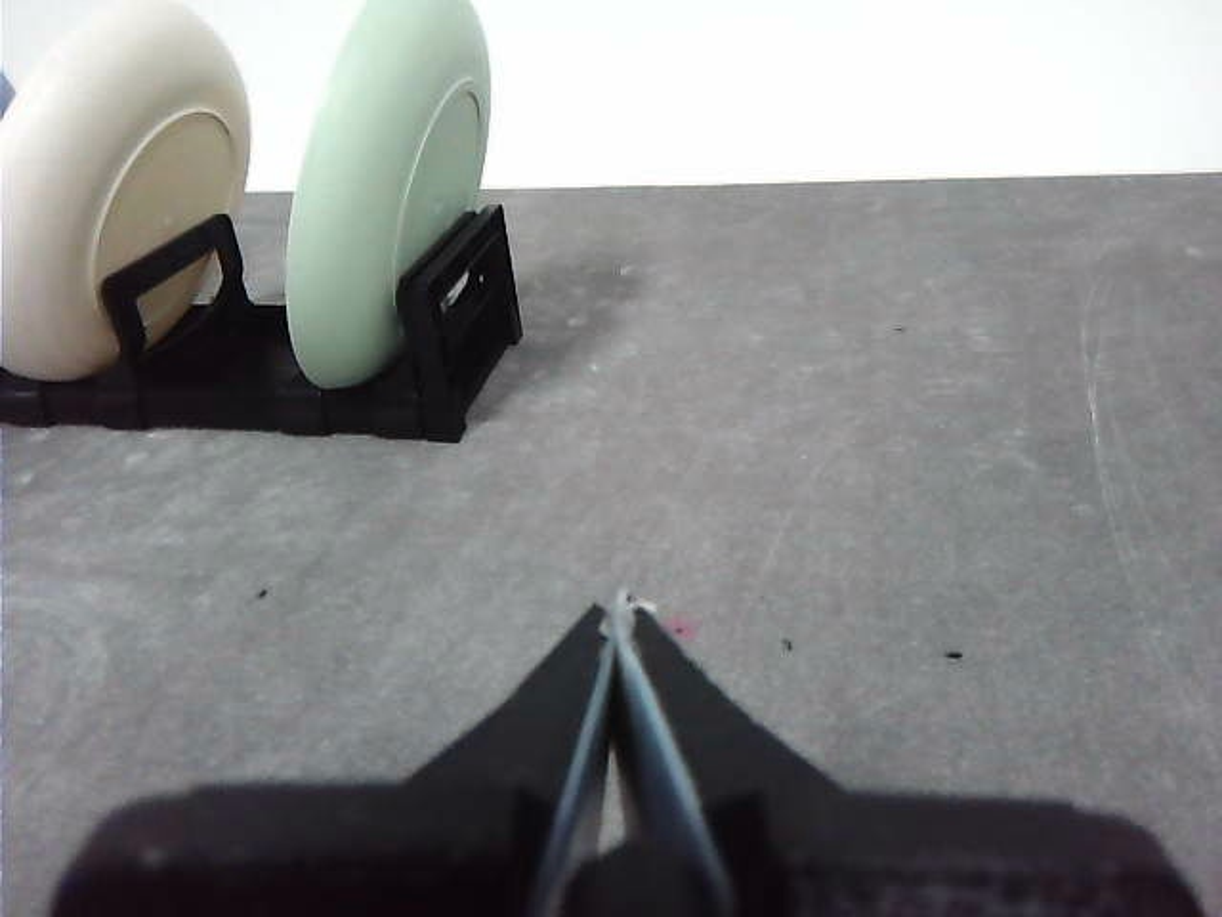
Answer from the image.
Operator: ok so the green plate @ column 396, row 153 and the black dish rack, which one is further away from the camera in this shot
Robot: The black dish rack.
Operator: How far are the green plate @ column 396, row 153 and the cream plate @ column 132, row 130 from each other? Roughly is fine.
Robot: 13cm.
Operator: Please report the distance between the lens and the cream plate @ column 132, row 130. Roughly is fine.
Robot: 37cm.
